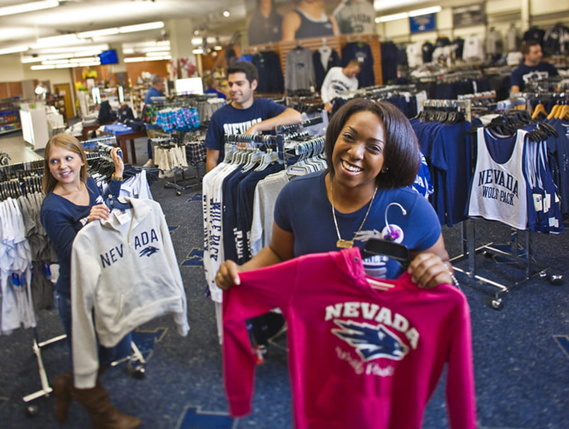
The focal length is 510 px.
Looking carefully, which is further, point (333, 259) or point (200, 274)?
point (200, 274)

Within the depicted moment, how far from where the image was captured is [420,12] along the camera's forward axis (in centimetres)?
1591

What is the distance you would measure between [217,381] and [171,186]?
15.6 ft

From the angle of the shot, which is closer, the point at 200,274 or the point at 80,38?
the point at 200,274

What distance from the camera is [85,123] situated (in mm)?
9297

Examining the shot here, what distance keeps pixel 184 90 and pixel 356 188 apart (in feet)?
25.6

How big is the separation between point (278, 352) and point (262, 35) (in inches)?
362

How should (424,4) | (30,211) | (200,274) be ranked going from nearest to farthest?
(30,211) < (200,274) < (424,4)

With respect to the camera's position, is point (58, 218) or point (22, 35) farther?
point (22, 35)

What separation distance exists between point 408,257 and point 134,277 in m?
1.32

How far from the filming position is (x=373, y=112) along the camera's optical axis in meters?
1.56

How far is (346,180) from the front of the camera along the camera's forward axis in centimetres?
154

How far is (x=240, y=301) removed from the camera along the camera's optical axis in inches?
56.7

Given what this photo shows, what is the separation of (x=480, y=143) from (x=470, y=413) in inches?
89.6

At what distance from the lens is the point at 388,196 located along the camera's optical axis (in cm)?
159

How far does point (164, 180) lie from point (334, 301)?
6.39 m

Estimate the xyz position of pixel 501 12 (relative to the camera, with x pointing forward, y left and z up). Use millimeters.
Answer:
(14133, -6034, 5629)

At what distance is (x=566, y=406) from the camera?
221cm

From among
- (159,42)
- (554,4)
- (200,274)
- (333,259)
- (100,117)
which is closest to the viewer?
(333,259)

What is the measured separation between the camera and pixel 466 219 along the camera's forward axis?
3.53 m

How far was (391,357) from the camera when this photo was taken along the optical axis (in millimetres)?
1350

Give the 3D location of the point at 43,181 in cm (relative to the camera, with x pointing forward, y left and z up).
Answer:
(240, 114, 16)

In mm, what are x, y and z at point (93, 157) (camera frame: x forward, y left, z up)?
(3121, 1173, 348)
